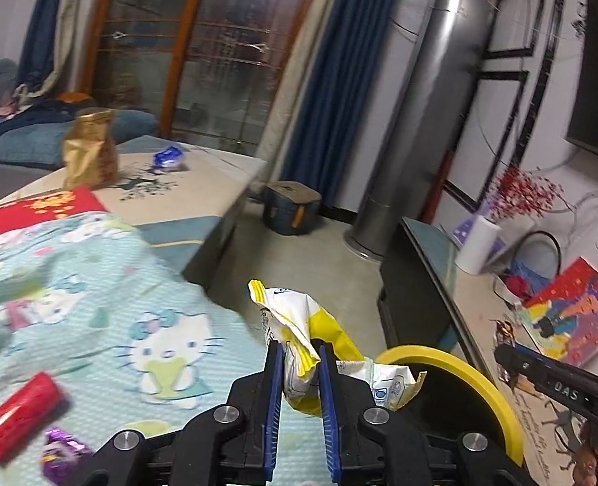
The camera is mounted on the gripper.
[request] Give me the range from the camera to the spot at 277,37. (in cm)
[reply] About 201.9 cm
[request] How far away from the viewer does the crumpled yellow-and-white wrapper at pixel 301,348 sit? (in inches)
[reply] About 4.4 in
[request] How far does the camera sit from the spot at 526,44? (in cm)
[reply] About 111.7 cm
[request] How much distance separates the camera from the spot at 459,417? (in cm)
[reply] About 45.1 cm
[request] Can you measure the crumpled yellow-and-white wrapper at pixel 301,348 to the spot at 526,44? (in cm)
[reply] About 188.4 cm
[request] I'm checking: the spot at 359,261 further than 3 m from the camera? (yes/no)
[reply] No
